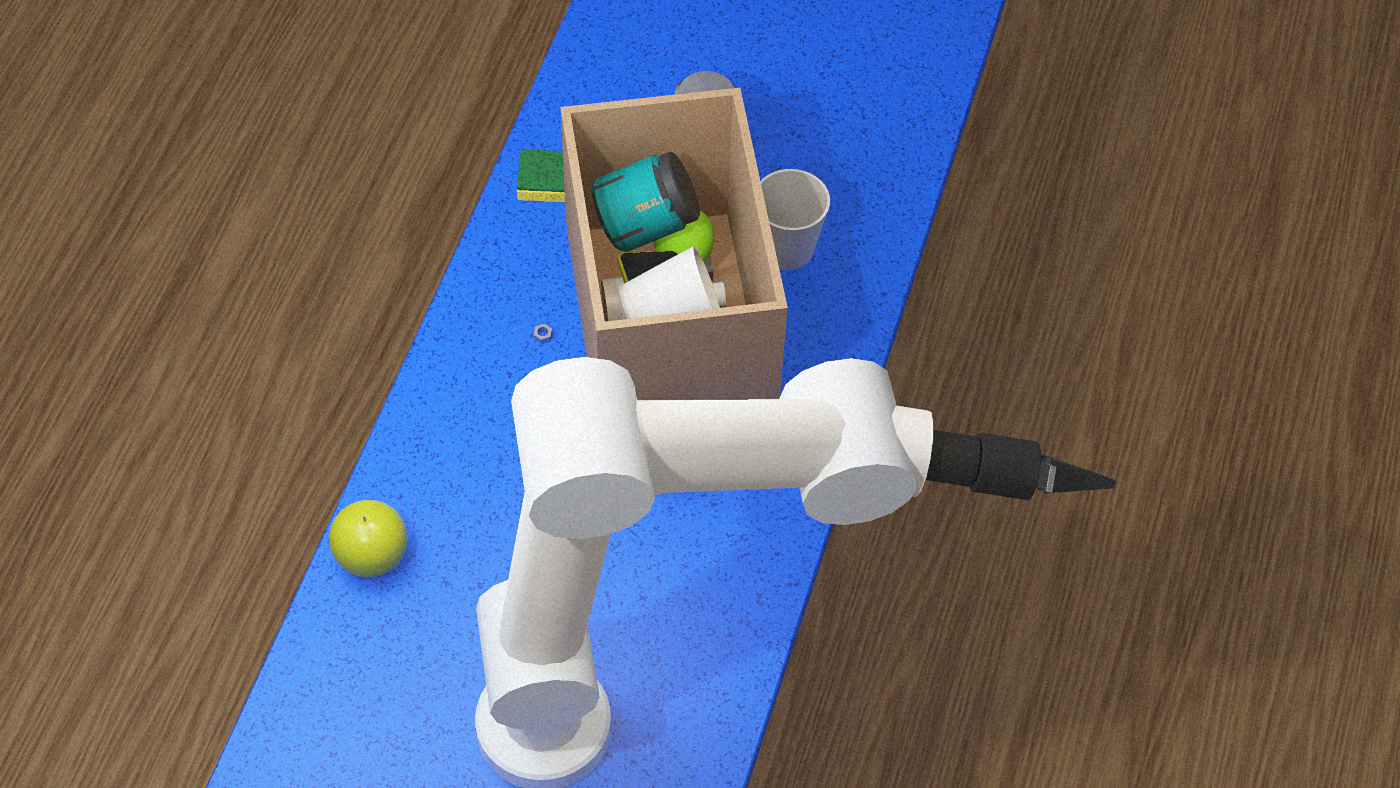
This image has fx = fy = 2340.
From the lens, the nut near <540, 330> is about 2.67 m away.
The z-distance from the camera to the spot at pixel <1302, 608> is 3.29 m.
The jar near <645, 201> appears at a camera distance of 2.57 m.
